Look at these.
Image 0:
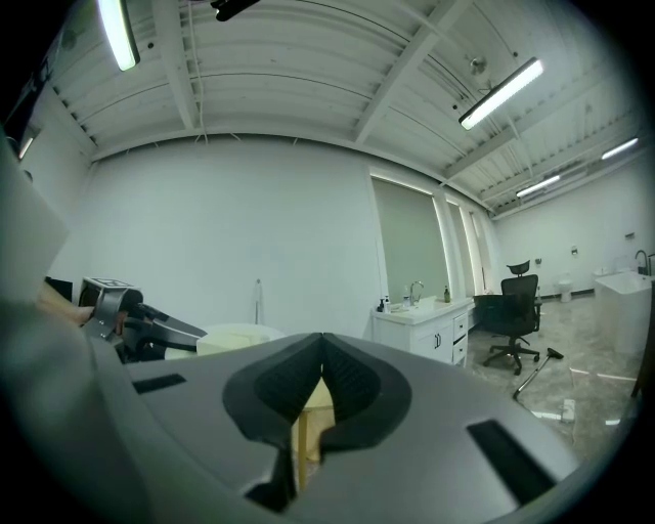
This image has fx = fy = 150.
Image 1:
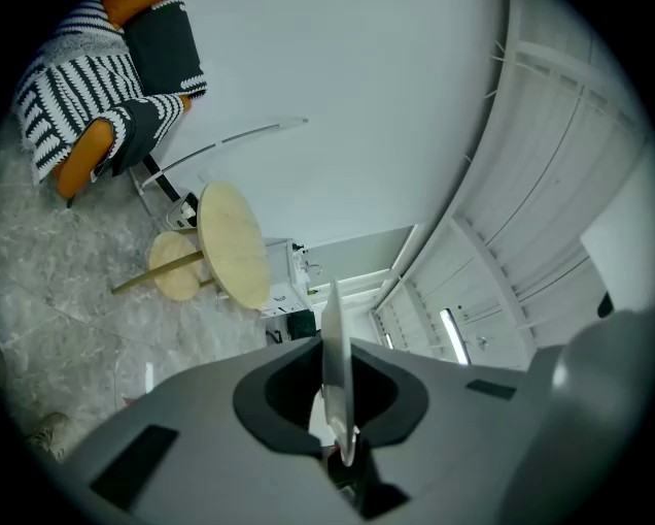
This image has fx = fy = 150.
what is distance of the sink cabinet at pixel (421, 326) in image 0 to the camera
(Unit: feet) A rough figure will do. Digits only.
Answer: 3
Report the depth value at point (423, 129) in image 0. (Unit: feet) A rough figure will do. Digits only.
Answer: 4
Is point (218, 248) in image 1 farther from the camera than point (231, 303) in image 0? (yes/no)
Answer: no
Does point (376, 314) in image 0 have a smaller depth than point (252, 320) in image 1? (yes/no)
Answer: yes
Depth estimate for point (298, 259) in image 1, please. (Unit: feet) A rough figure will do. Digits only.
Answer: 6
